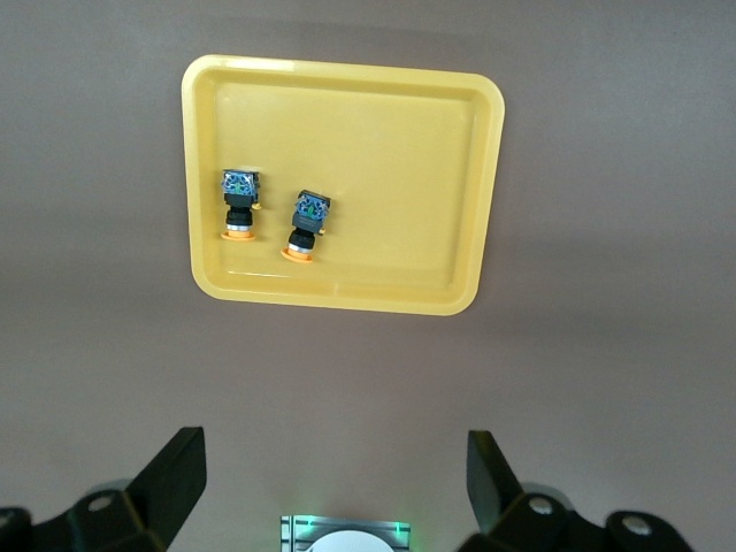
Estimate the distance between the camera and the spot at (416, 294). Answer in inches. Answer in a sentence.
The camera is separated from the spot at (416, 294) by 21 inches.

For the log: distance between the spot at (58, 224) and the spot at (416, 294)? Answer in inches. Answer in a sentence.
The estimated distance from the spot at (416, 294) to the spot at (58, 224) is 17 inches.

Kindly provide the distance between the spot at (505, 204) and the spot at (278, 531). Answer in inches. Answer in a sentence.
Going straight from the spot at (505, 204) to the spot at (278, 531) covers 23 inches.

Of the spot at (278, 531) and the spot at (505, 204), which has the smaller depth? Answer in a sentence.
Between the spot at (278, 531) and the spot at (505, 204), the one that comes first in depth is the spot at (505, 204).

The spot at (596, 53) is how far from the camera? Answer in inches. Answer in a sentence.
As far as I can tell, the spot at (596, 53) is 18 inches from the camera.

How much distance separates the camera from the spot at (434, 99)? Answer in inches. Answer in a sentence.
The distance between the lens and the spot at (434, 99) is 19 inches.

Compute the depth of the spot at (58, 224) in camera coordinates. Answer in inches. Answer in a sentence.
Seen from the camera, the spot at (58, 224) lies at a depth of 21 inches.

